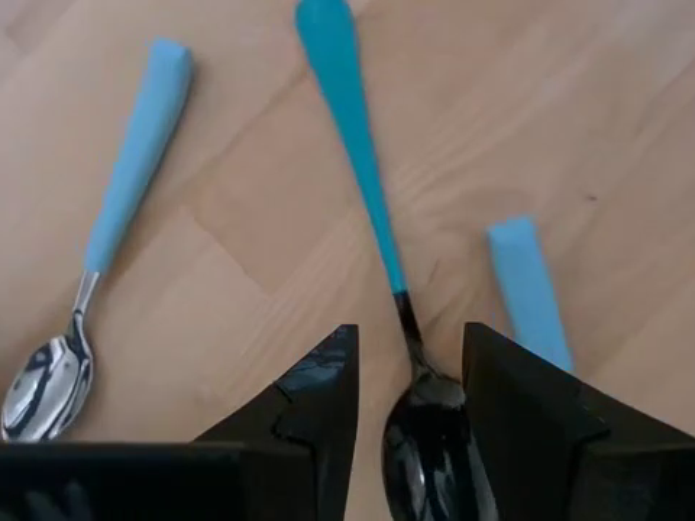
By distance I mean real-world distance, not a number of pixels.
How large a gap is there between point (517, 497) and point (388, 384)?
0.089 meters

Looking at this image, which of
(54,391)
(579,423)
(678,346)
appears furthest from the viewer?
(54,391)

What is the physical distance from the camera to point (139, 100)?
0.586 ft

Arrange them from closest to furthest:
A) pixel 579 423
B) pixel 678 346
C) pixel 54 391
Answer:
pixel 579 423 < pixel 678 346 < pixel 54 391

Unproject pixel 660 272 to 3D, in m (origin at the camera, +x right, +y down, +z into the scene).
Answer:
(0.101, 0.004, 0.147)

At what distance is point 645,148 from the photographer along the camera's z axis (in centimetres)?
15.0

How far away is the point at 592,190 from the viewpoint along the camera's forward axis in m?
0.152

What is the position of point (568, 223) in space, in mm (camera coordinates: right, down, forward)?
(73, -12, 153)

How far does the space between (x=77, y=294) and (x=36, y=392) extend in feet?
0.126

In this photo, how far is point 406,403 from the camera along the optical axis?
158 mm

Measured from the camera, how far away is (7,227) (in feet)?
0.639

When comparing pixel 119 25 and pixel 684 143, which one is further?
pixel 119 25

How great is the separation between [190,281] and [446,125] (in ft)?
0.360

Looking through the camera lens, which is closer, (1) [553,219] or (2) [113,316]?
(1) [553,219]

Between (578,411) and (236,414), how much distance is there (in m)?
0.047

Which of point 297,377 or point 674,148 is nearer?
point 297,377

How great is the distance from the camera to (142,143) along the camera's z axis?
0.179 metres

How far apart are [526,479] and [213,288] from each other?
0.133 m

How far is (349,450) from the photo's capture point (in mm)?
90

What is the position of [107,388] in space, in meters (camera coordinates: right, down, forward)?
(-0.092, 0.049, 0.181)

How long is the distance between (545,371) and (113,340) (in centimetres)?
16.3

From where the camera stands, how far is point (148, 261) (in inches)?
7.16

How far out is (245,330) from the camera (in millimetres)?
173
